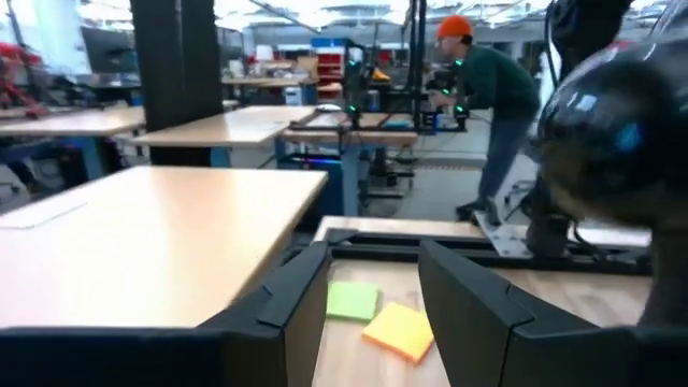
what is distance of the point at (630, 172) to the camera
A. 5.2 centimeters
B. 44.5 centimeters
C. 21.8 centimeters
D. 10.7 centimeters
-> D
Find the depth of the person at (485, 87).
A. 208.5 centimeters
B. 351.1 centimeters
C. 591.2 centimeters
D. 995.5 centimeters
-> A
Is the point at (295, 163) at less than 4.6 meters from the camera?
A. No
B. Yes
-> B
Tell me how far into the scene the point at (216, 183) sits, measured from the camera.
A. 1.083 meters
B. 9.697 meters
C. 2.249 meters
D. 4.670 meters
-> A
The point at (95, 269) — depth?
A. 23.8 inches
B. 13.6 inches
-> A
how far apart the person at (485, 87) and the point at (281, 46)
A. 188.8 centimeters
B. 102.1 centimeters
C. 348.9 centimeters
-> C
